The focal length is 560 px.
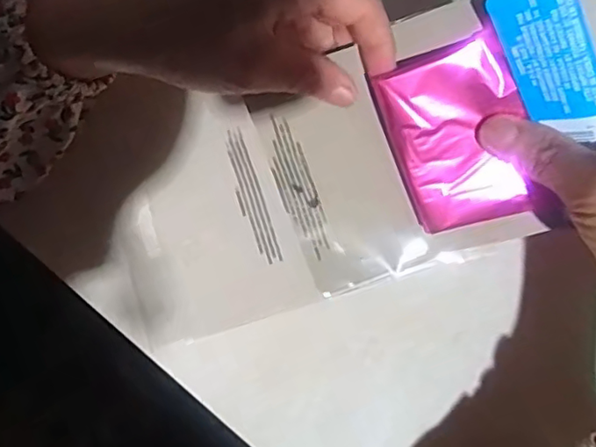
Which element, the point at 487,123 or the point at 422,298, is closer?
the point at 487,123

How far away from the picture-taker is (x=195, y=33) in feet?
0.707

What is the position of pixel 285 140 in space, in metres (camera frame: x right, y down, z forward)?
(-0.007, -0.042, 0.287)

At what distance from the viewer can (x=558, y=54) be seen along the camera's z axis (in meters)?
0.227

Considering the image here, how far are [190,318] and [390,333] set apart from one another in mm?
100

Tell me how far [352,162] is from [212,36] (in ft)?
0.345

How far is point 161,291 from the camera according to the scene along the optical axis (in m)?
0.289

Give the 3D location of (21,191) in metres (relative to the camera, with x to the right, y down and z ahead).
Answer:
(-0.141, -0.016, 0.272)

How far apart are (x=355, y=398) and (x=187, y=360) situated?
84 millimetres

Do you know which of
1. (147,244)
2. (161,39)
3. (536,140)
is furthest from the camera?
(147,244)

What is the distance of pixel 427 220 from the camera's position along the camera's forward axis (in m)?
0.281

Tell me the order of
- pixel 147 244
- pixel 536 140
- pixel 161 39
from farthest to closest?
pixel 147 244, pixel 536 140, pixel 161 39

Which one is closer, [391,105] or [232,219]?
[391,105]

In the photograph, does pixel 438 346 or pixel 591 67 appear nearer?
pixel 591 67

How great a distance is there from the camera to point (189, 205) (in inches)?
11.67

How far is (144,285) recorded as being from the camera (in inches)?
11.35

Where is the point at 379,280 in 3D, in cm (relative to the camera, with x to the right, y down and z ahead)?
(4.0, 2.8, 29.9)

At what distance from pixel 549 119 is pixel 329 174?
0.329 ft

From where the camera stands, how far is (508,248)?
1.027 feet

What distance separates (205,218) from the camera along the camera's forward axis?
11.70 inches

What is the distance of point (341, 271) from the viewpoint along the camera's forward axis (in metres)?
0.298

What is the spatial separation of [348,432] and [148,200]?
0.152 meters

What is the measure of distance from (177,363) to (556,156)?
0.636 ft
